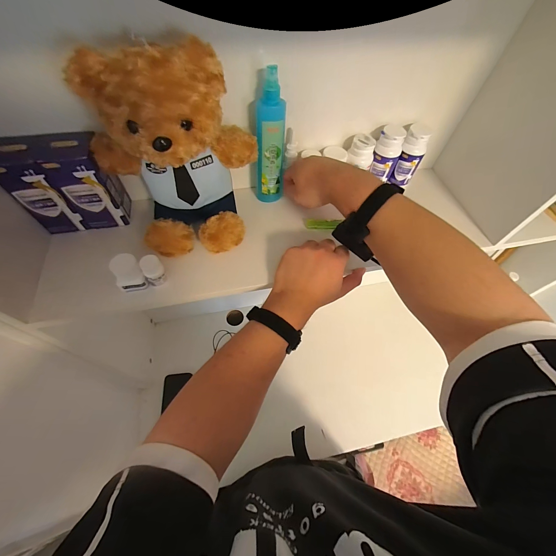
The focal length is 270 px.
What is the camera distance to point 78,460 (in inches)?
18.90

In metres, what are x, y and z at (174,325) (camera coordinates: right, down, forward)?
(-0.348, 0.161, 0.891)

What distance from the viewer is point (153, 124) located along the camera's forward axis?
283mm

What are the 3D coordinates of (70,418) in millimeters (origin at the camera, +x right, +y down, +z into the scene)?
(-375, 255, 481)

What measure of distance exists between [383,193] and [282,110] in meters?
0.19

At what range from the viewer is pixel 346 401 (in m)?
0.78

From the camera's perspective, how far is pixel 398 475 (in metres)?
0.98

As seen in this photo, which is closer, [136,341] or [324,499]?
[324,499]

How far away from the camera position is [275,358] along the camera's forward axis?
0.34m

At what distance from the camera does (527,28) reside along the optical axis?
0.37 metres

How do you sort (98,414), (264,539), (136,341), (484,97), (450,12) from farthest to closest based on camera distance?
1. (136,341)
2. (98,414)
3. (484,97)
4. (450,12)
5. (264,539)

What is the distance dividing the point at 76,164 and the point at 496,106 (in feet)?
2.10

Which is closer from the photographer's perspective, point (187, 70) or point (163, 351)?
point (187, 70)

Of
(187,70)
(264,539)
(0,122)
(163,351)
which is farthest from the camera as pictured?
(163,351)

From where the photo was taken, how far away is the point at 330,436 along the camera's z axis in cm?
73.5

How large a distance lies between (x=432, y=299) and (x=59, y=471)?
63.7 cm

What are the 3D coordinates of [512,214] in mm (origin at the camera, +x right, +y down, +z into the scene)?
(390, -105, 441)

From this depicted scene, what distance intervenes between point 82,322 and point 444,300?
0.55 meters

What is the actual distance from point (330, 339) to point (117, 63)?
735 millimetres

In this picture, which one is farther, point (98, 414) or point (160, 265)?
point (98, 414)

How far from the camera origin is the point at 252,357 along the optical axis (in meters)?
0.32

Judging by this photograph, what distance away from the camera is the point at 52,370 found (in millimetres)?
435

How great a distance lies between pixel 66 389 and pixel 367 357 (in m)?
0.73
